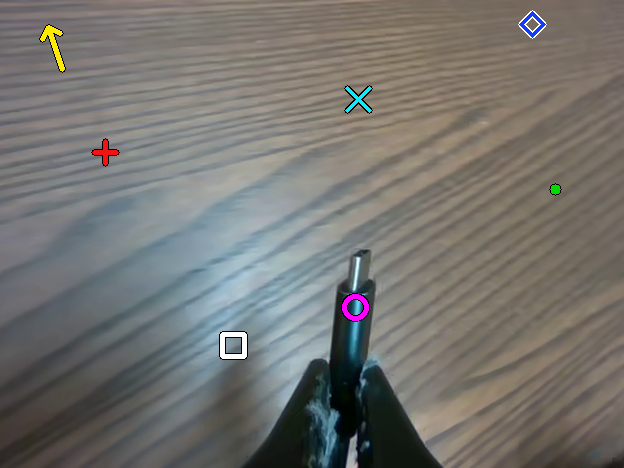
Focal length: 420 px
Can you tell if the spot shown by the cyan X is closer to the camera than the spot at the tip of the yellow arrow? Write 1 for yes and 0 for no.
0

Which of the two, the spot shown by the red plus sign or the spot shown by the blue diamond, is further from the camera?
The spot shown by the blue diamond.

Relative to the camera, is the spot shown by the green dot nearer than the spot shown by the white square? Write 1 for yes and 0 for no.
0

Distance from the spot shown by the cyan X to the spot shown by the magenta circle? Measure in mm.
~145 mm.

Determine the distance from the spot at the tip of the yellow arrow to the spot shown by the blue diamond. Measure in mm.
~275 mm.

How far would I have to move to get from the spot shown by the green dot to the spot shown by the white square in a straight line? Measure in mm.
~198 mm.

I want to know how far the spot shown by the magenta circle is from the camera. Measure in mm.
~85 mm.

